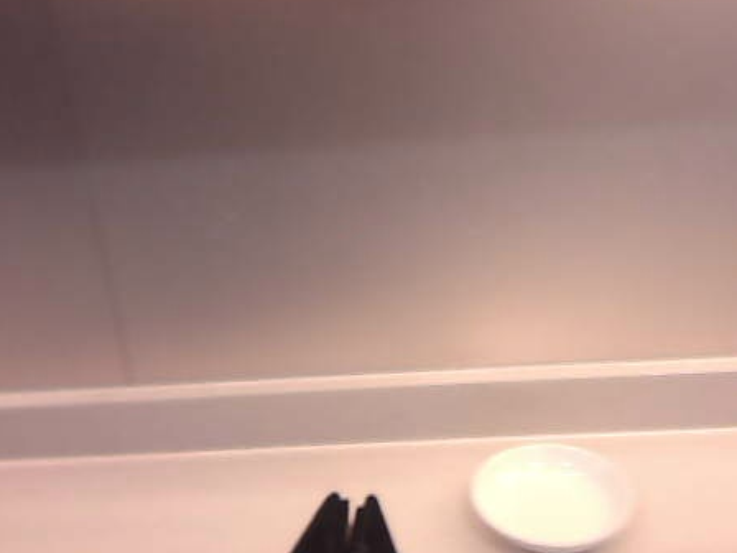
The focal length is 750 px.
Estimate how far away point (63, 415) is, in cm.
58.0
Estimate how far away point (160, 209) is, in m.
0.54
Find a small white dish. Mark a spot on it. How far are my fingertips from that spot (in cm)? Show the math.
Where the fingertips would meet: pixel (355, 527), depth ≈ 9.6 cm
Small white dish: pixel (551, 499), depth ≈ 49.6 cm
Forward = object depth − fingertip depth = 49.6 − 9.6 = 40.0 cm
Right of the fingertips ≈ 9.2 cm
Down from the fingertips ≈ 13.7 cm
Total distance = √(forward² + right² + down²) = √(40.0² + 9.2² + 13.7²) = 43.3 cm
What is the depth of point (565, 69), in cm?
50.8
